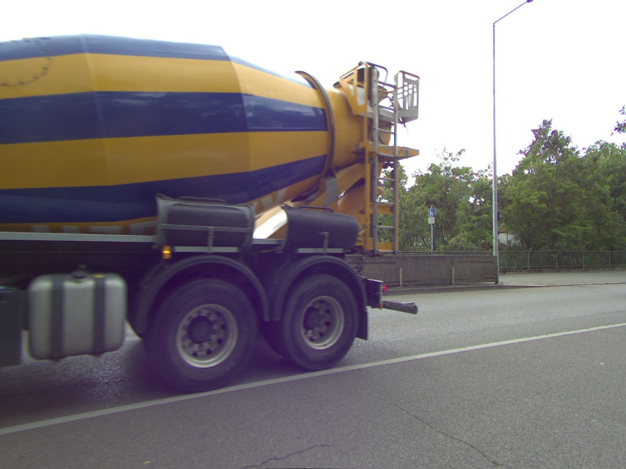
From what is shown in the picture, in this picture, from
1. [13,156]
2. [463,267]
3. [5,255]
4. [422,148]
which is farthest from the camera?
[463,267]

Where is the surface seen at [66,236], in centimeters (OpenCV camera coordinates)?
(-215, 1, 331)

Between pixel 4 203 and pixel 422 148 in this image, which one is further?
pixel 422 148

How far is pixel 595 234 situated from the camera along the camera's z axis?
85.9 ft

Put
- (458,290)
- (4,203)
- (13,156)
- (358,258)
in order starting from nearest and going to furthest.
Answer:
(13,156), (4,203), (358,258), (458,290)

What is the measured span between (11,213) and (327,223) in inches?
132

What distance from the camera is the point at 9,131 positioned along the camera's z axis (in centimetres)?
323

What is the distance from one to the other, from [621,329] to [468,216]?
709 inches

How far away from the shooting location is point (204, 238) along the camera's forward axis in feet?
12.9

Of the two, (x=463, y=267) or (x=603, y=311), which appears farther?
(x=463, y=267)

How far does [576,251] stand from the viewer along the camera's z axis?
2425 centimetres

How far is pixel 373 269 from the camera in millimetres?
5385

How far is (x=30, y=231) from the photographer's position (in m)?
3.16

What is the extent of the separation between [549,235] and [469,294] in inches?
659

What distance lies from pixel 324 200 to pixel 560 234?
22684mm

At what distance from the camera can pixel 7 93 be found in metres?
3.34

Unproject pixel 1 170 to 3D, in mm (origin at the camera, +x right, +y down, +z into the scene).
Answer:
(-2663, -525, 3235)

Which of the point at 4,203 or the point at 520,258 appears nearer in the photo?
the point at 4,203

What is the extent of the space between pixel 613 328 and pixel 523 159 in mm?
20951

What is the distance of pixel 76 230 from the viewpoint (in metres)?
3.34

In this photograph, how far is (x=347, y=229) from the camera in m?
4.79

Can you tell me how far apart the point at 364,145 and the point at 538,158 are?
30.2 metres

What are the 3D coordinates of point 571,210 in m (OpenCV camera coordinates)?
(16.07, -1.46, 24.37)
